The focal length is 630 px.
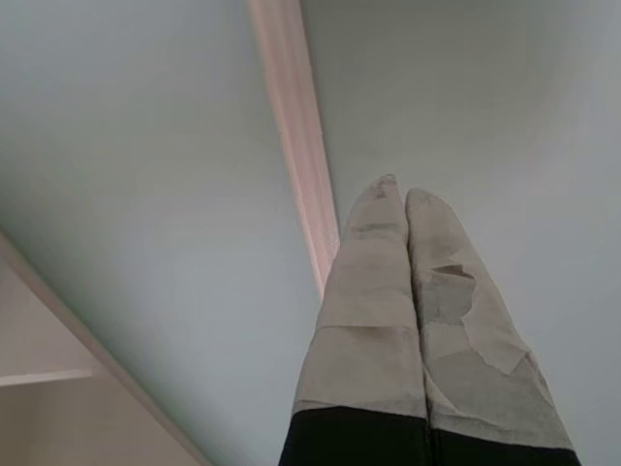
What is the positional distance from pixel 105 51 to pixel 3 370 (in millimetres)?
435

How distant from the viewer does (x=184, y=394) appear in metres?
0.51

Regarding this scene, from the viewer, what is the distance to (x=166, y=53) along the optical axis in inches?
9.30

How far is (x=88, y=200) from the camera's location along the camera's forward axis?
12.09 inches

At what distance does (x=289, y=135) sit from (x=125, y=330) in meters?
0.21

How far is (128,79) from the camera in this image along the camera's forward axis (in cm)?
24.7

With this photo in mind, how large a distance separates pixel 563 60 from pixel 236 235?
17.9 centimetres

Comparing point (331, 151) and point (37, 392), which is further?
point (37, 392)

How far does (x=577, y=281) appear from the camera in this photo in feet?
1.23

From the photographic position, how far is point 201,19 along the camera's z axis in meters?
0.22

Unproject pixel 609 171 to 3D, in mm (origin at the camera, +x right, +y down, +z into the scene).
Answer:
(145, -30, 294)

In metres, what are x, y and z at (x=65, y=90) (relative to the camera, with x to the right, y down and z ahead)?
(-0.097, -0.056, 0.252)

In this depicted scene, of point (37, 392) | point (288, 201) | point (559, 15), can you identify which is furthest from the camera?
point (37, 392)

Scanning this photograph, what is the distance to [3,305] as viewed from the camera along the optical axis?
609mm

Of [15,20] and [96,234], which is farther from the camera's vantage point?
[96,234]

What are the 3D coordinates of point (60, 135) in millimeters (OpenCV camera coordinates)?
(-106, -42, 271)

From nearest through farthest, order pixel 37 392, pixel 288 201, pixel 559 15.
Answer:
pixel 559 15
pixel 288 201
pixel 37 392

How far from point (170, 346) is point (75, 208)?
0.16 m

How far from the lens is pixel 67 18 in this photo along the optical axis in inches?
8.86

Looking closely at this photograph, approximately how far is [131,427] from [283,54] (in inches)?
34.38

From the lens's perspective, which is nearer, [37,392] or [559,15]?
[559,15]

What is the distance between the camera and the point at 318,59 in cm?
23.6

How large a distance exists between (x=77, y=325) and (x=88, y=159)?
0.16m
